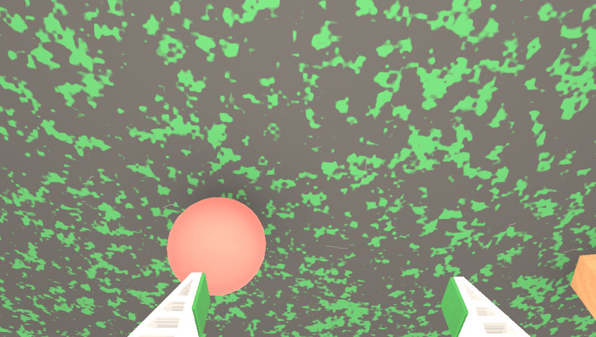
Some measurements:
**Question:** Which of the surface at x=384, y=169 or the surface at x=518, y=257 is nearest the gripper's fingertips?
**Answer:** It would be the surface at x=384, y=169.

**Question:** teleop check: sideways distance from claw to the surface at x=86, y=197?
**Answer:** Estimate: 11.5 cm to the left.

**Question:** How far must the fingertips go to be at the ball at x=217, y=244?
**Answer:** 4.5 cm, roughly.

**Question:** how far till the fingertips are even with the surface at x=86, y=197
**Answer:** 5.5 cm from the fingertips.

